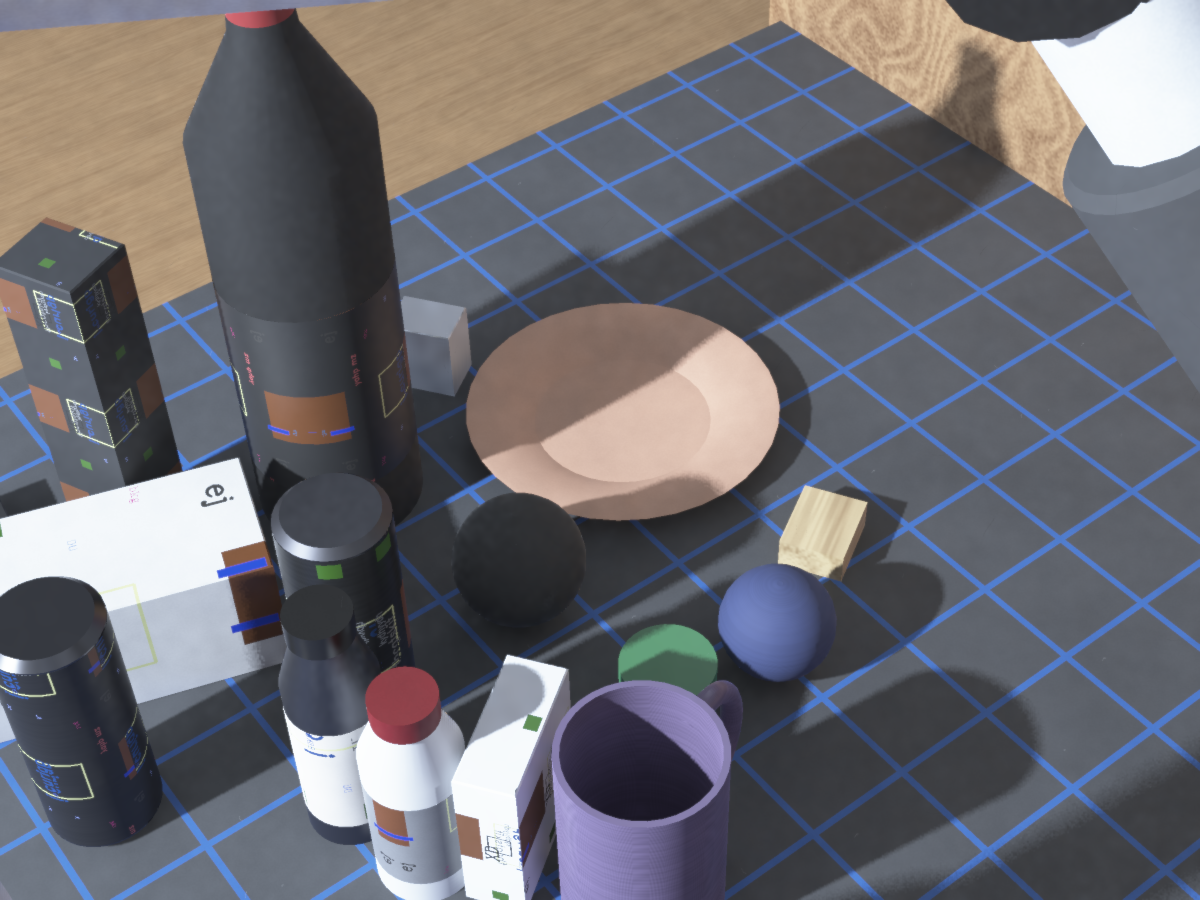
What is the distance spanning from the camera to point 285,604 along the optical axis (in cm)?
77.7

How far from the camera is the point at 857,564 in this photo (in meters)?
0.97

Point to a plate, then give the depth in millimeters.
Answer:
[623, 411], 1047 millimeters

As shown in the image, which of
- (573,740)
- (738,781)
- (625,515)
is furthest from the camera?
(625,515)

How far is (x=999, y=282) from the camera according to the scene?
1124mm

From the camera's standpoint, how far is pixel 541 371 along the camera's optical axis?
1.07m

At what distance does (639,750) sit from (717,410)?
0.28m

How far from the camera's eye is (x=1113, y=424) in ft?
3.40

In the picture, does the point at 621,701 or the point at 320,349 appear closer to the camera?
the point at 621,701

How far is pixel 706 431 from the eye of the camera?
1.03 m

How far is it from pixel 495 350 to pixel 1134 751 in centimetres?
41.2

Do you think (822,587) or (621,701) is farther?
(822,587)

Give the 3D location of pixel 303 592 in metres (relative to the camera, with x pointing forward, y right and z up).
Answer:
(0.781, -0.123, -0.059)

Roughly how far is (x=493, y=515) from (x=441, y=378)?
16.7 centimetres

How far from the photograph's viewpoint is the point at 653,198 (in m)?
1.19

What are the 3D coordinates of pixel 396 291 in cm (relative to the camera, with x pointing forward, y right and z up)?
(91.4, -9.9, 7.7)

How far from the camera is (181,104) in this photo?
7.869 ft

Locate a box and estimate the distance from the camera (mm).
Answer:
(87,359), 864 mm

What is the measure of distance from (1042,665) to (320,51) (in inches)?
17.69
